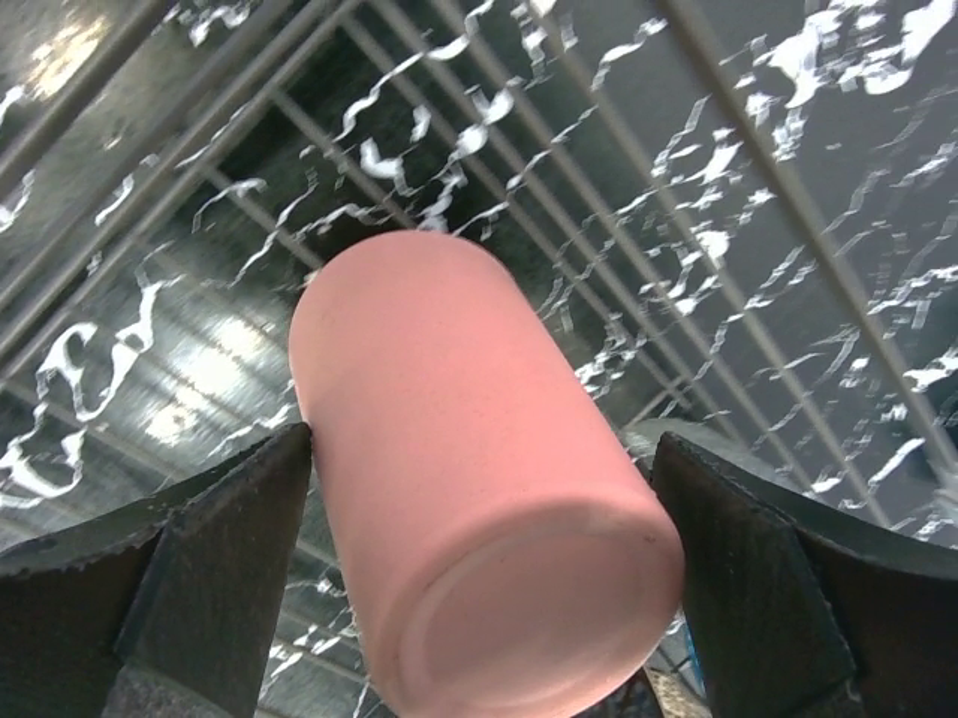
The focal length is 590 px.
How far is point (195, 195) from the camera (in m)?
0.196
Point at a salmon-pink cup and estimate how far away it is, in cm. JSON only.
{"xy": [511, 552], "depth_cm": 9.8}
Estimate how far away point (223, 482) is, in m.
0.103
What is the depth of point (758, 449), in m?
0.330
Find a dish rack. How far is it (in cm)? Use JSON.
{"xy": [174, 165], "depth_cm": 19.1}
